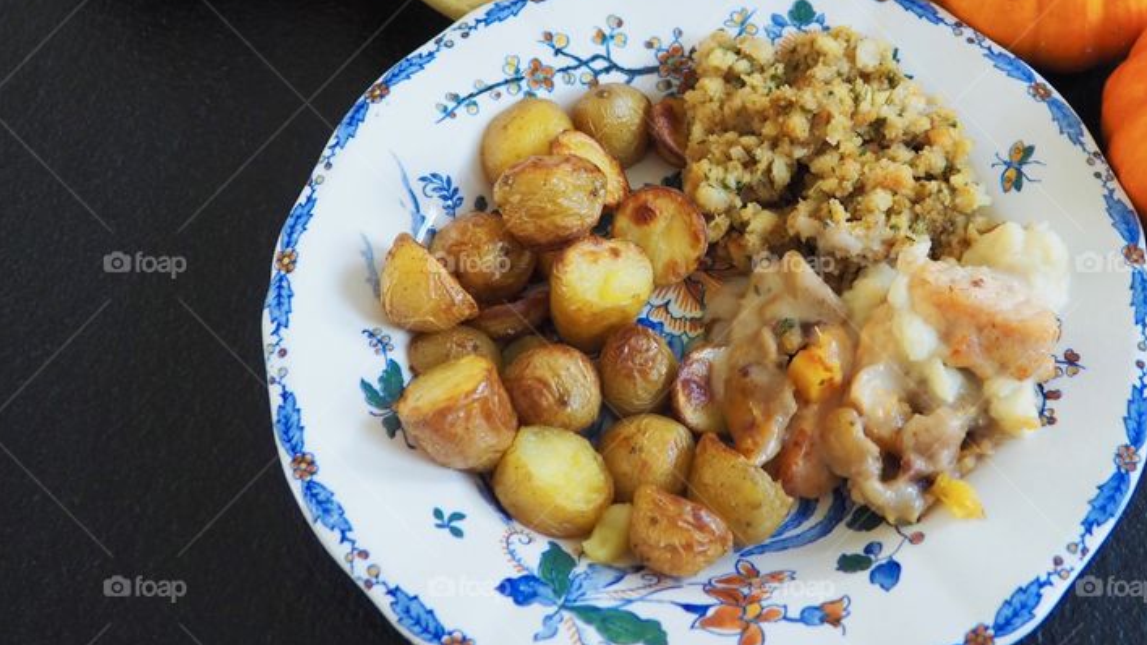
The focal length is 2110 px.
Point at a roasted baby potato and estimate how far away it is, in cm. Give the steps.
Location: (459, 414)
Edge pixels: (410, 381), (507, 448)
Size in the image = √((507 − 410)² + (448 − 381)²) = 118 px
Physical size ≈ 3.2 cm
Distance from the camera = focal length × physical size ÷ size in the image = 2110 × 3.2 ÷ 118 = 57.2 cm
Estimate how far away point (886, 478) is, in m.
0.59
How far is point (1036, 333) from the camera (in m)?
0.59
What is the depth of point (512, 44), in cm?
66.3
